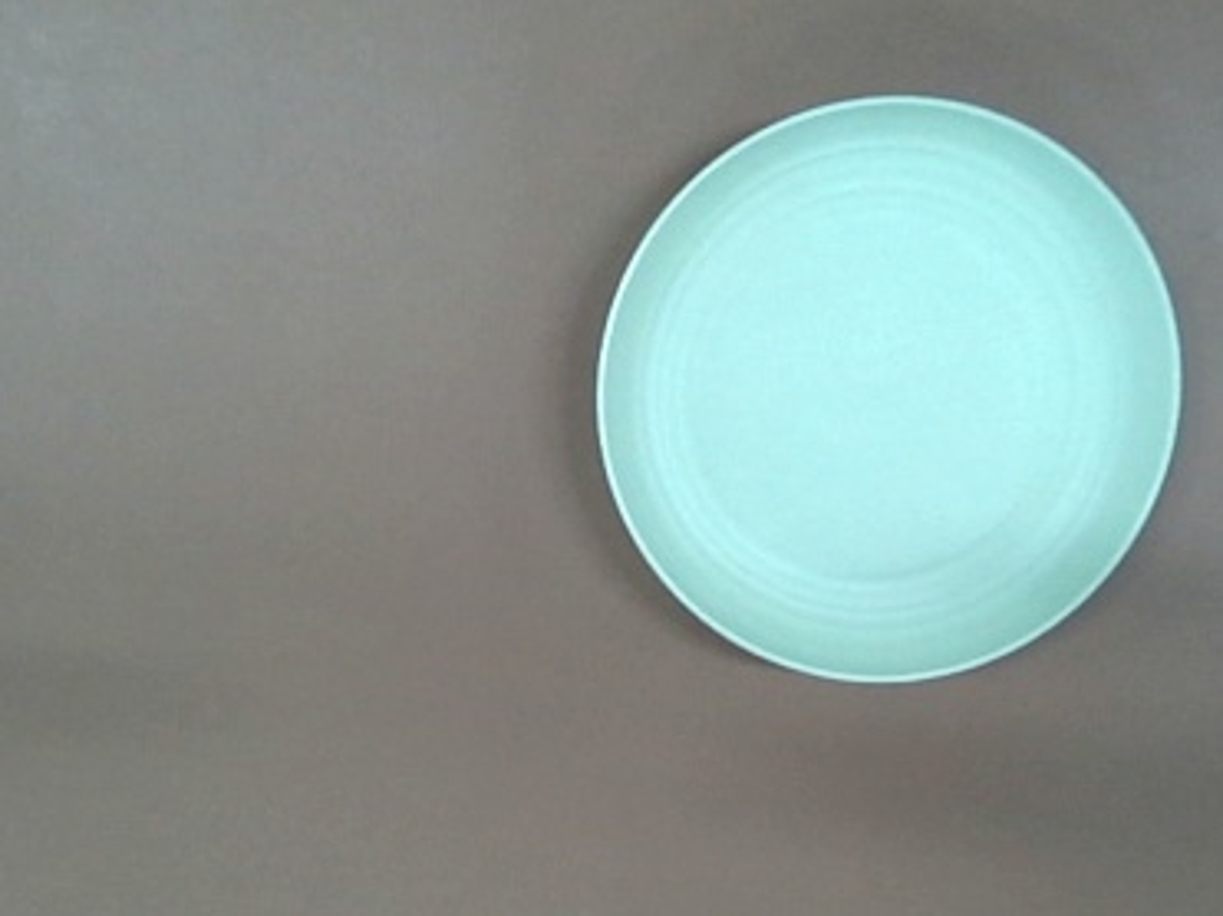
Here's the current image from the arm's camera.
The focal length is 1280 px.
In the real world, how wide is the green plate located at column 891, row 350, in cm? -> roughly 22.5 cm
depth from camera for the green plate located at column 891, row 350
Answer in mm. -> 509 mm, roughly.
